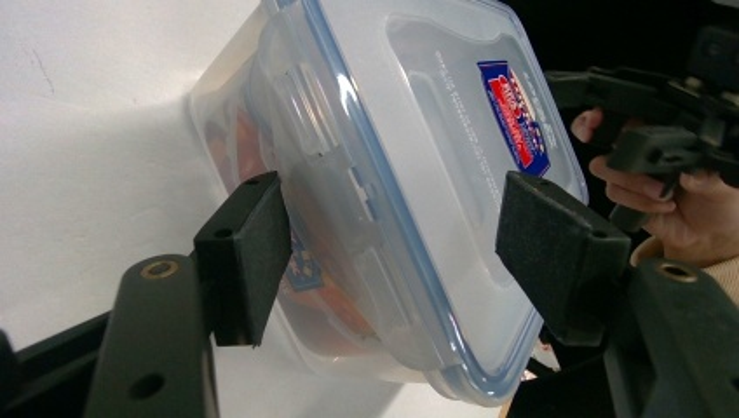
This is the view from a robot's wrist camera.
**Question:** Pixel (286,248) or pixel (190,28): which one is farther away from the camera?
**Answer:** pixel (190,28)

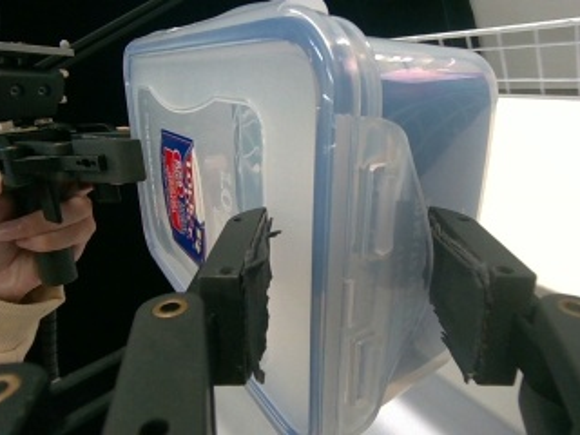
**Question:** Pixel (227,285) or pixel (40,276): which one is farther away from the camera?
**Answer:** pixel (40,276)

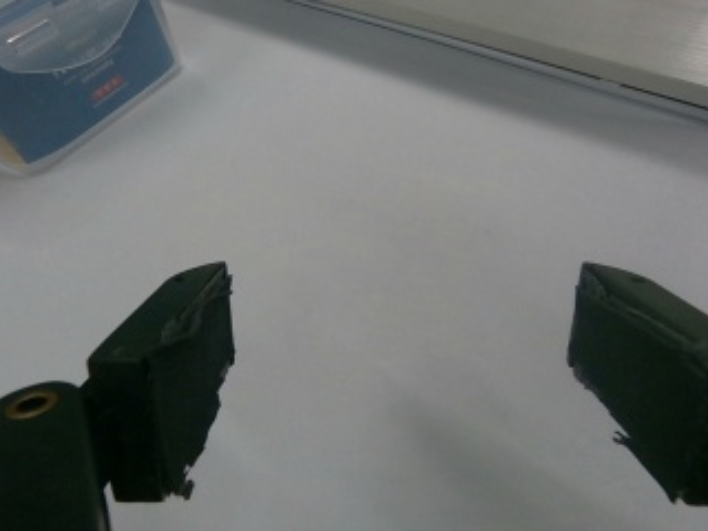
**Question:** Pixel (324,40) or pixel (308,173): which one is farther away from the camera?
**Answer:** pixel (324,40)

